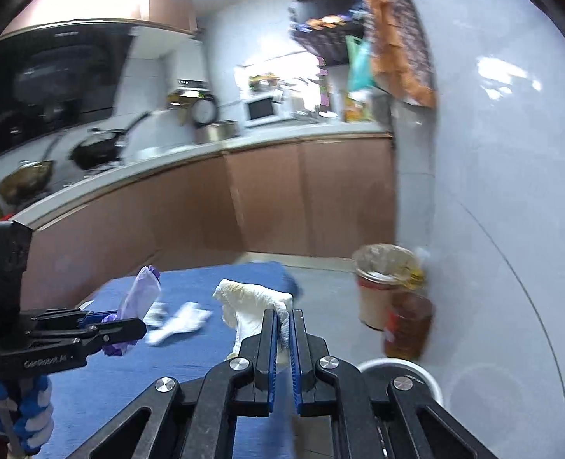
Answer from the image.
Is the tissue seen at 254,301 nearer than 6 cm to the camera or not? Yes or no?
No.
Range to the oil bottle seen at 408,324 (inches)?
~25.3 in.
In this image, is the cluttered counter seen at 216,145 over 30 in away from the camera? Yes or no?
Yes.
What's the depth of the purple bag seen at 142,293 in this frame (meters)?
~0.166 m.
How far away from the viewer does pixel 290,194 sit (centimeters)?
~126.7 cm.
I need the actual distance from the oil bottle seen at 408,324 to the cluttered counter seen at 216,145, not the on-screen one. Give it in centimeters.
~122.5 cm.
